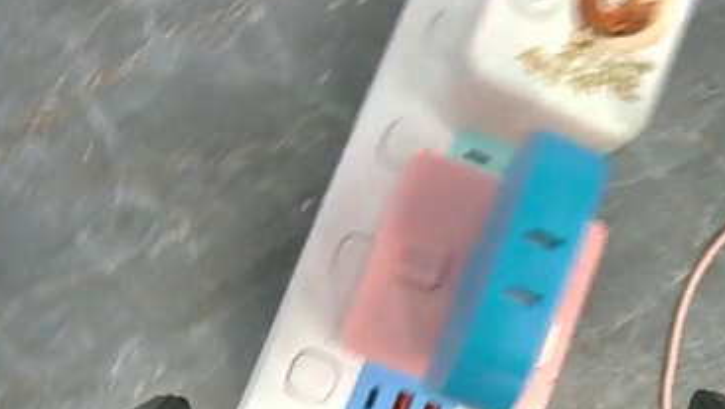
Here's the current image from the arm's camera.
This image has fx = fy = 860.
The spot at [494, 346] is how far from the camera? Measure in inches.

I'd estimate 6.7 in.

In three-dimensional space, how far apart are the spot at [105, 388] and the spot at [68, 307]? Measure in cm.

I get 3.1 cm.

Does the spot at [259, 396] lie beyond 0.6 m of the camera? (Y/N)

N

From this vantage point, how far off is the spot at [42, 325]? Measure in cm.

Close to 30.9 cm.

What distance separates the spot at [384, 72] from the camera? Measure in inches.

Roughly 11.8 in from the viewpoint.

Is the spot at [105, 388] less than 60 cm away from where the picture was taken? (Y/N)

Y

